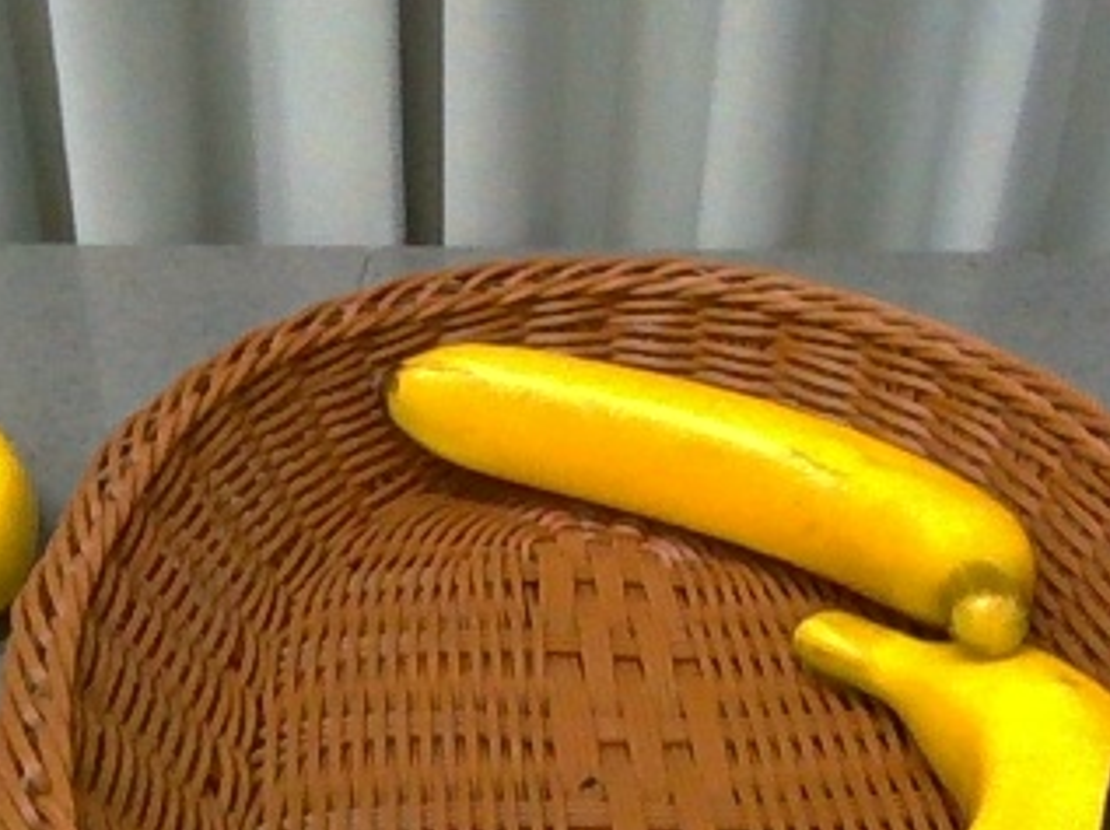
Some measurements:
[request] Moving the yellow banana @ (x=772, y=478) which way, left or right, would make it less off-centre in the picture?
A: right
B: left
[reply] B
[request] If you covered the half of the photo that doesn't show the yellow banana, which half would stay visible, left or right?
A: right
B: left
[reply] A
